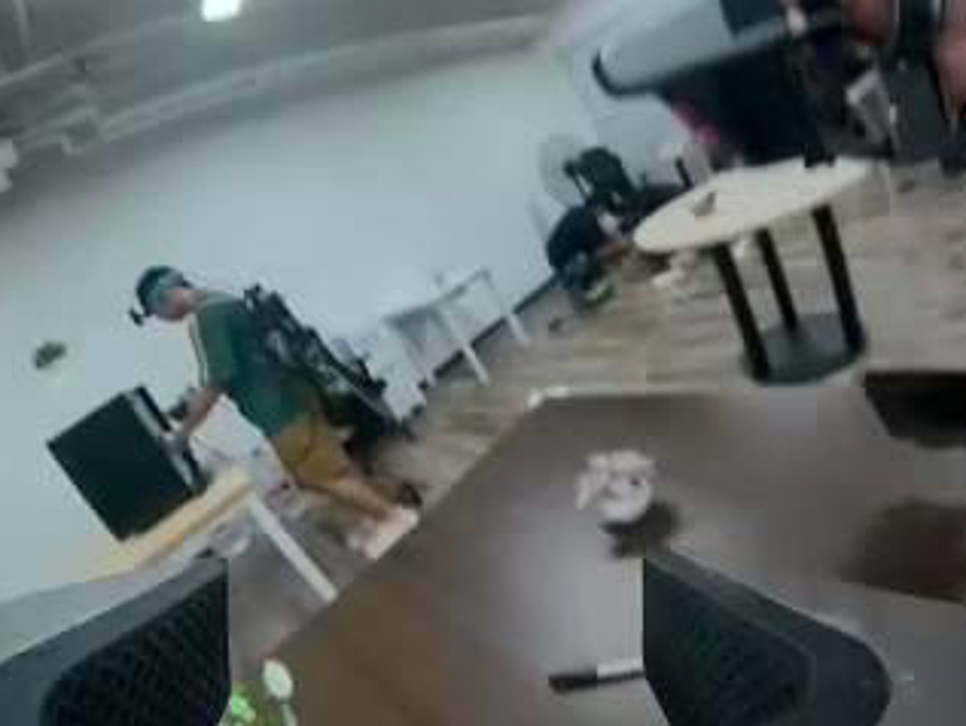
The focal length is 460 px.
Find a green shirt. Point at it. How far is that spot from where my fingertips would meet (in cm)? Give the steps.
Where the fingertips would meet: pixel (473, 548), depth ≈ 11.0 cm
Green shirt: pixel (266, 395), depth ≈ 189.3 cm
Ahead = object depth − fingertip depth = 189.3 − 11.0 = 178.3 cm
Right of the fingertips ≈ -75.7 cm
Down from the fingertips ≈ 19.7 cm
Distance = √(ahead² + right² + down²) = √(178.3² + (-75.7)² + 19.7²) = 194.7 cm
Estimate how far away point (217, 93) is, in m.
2.833
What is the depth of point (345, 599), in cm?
64.9
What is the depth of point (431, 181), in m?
4.178
